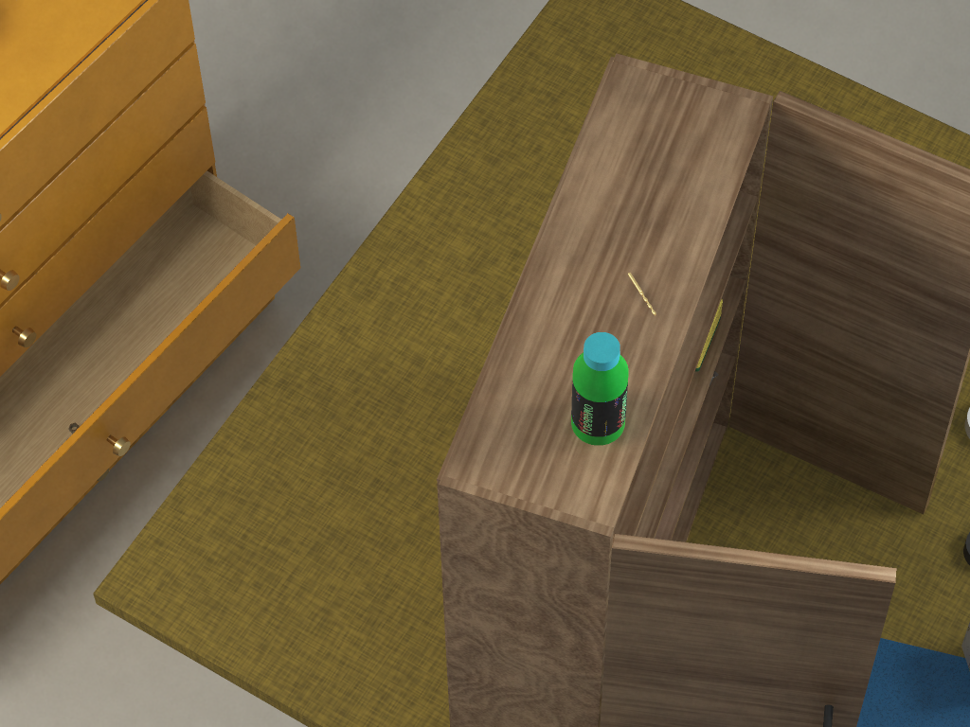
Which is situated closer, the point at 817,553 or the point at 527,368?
the point at 527,368

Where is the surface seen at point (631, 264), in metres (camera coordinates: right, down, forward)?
(0.131, -0.088, 2.382)

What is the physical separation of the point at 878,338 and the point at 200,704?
1.338 metres

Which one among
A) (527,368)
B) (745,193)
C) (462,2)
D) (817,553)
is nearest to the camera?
(527,368)

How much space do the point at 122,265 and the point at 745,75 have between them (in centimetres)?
104.0

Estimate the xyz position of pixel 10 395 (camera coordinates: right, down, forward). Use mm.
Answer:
(-666, 45, 3748)

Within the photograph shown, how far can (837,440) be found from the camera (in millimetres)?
2901

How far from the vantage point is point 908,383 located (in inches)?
107.90

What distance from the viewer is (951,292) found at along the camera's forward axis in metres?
2.576

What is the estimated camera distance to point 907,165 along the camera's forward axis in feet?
8.039

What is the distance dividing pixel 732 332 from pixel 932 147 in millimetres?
516

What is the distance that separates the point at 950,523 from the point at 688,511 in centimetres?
28.9

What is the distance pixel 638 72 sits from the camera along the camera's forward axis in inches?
98.16

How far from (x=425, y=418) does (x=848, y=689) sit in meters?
0.756

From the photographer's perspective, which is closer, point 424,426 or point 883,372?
point 883,372

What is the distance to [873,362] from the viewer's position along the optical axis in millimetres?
2741

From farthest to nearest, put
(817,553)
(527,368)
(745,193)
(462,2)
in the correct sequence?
(462,2)
(817,553)
(745,193)
(527,368)

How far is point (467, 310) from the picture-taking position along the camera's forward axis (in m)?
3.083

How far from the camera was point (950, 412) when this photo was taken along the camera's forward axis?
9.002ft

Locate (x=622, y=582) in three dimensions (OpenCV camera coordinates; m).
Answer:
(0.118, 0.188, 2.288)

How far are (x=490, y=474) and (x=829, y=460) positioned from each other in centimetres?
76.9

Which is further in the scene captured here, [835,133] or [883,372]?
[883,372]

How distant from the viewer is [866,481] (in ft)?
9.643
